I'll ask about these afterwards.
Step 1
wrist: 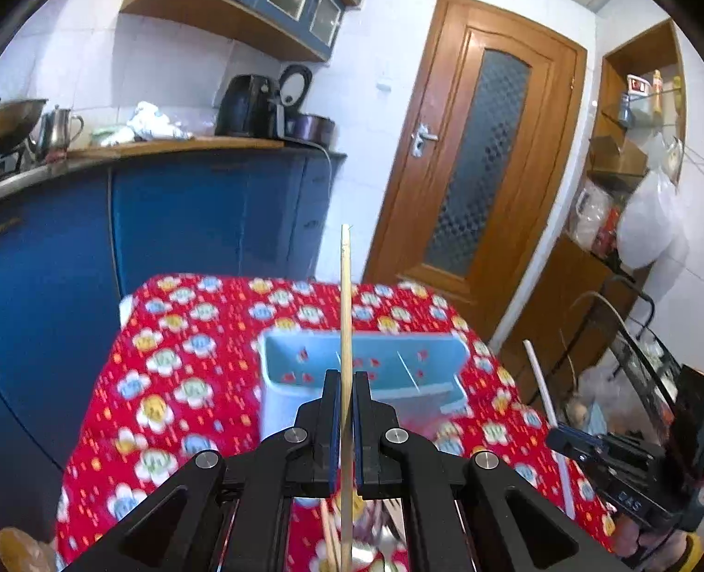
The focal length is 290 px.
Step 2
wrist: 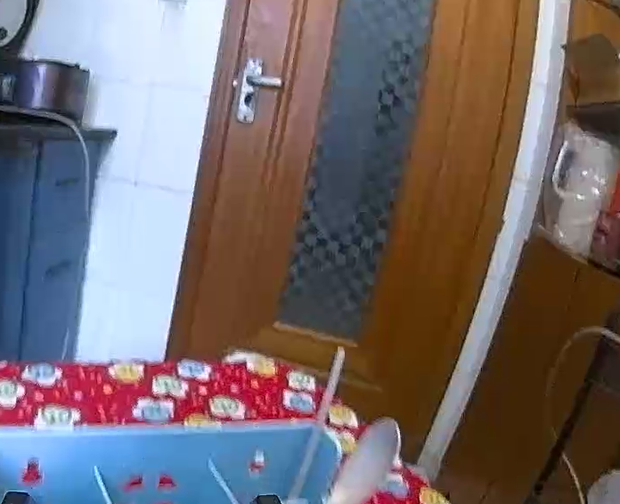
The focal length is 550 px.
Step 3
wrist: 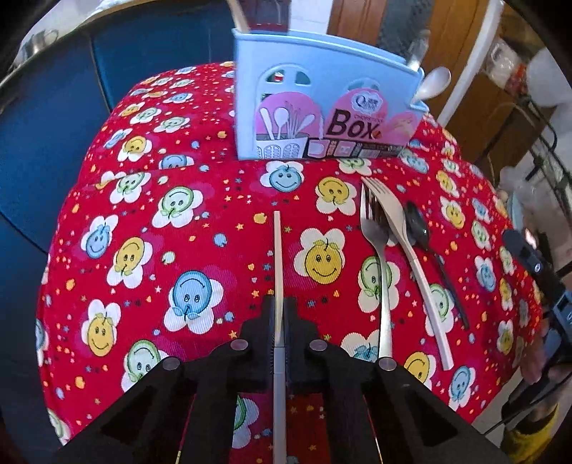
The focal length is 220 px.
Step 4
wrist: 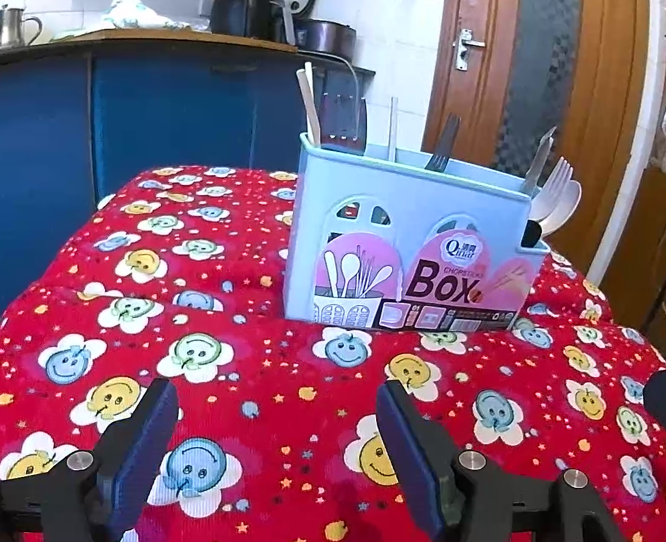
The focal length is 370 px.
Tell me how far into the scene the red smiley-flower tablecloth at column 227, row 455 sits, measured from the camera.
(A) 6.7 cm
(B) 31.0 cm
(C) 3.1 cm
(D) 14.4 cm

D

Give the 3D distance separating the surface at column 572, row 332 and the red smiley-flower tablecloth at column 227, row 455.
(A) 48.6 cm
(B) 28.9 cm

B

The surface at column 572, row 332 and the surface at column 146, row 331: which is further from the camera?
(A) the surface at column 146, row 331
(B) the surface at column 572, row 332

B

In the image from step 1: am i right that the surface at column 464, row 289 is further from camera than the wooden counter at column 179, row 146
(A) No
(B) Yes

B

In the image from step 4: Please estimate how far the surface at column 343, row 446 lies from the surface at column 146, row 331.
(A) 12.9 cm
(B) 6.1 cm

A

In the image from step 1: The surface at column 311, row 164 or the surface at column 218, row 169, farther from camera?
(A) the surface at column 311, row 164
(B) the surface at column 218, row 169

A

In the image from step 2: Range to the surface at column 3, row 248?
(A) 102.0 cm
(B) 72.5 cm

A

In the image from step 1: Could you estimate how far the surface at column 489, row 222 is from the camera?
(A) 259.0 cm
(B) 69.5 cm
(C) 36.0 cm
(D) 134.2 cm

D

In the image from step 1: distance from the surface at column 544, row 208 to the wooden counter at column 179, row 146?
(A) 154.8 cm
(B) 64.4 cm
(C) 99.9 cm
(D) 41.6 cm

A

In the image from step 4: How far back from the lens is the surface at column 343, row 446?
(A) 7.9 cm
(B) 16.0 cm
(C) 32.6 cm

B

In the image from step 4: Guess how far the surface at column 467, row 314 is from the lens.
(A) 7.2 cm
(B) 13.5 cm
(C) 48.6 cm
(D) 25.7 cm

D

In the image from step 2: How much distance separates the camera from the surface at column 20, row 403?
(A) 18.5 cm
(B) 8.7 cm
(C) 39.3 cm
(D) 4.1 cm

C

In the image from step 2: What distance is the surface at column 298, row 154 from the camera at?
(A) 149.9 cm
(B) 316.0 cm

A

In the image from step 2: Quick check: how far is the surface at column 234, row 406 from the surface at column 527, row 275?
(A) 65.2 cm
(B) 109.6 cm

B

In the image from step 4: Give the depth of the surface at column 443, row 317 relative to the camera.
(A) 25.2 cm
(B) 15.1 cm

A

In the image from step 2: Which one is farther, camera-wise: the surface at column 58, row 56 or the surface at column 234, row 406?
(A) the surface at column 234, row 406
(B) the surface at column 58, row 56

B

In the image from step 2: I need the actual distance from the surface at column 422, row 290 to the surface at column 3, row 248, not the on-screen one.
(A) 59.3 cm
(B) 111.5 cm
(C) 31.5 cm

B

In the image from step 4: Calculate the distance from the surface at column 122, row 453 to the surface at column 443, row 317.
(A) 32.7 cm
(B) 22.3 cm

B

